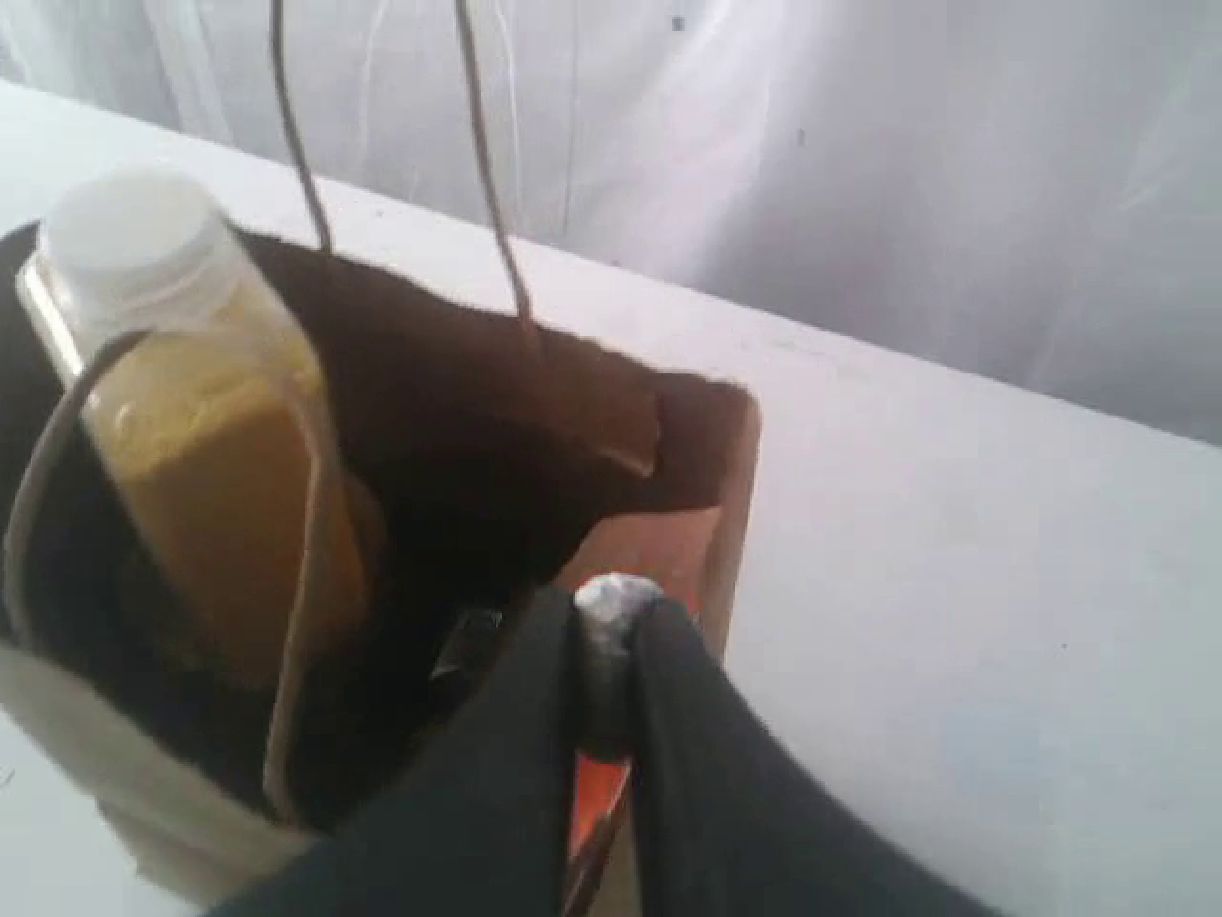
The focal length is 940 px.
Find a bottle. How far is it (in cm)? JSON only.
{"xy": [193, 428], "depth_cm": 22.3}
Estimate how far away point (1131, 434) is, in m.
0.601
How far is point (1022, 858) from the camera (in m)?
0.432
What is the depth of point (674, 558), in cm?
27.4
